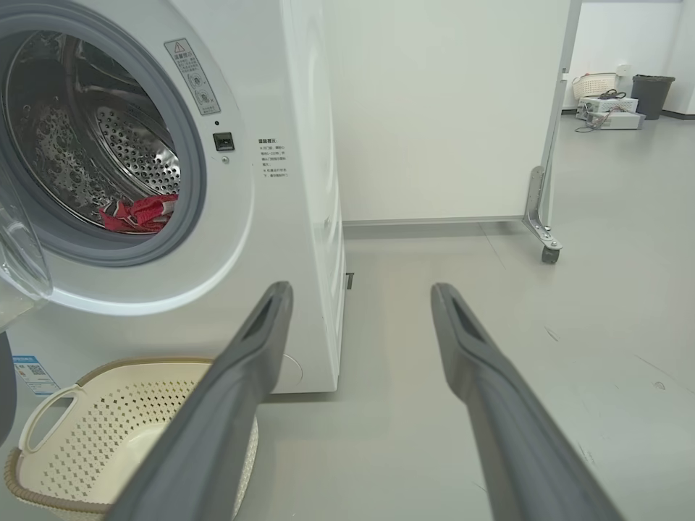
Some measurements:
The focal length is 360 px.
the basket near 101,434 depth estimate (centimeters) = 53.1
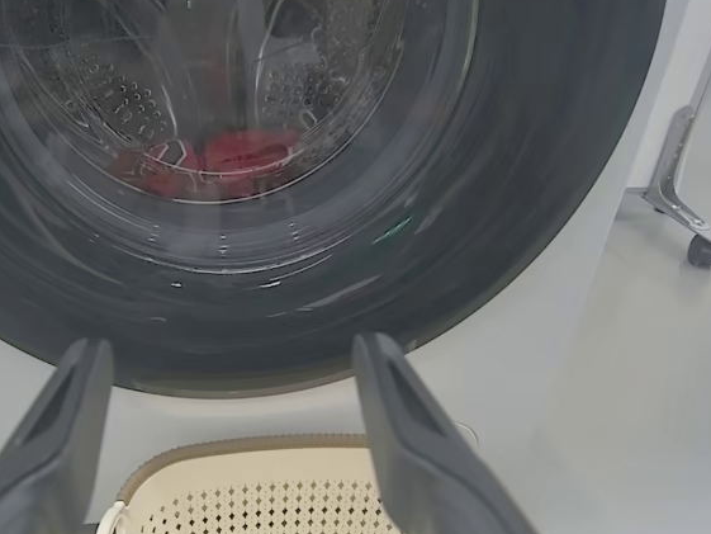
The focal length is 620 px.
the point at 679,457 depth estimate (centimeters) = 75.6
